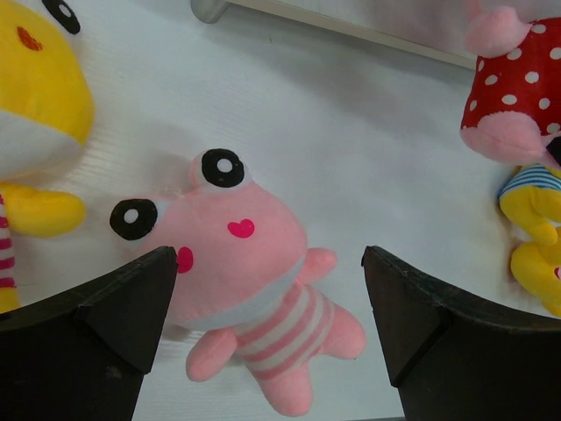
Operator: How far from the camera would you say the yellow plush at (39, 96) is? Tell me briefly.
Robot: The camera is 161 mm from the yellow plush at (39, 96).
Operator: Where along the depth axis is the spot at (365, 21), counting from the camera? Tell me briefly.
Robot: Roughly 273 mm.
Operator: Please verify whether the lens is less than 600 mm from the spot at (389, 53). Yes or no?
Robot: Yes
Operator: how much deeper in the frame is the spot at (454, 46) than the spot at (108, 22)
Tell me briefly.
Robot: Depth difference is 98 mm.
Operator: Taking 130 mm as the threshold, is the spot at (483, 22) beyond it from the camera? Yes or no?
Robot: Yes
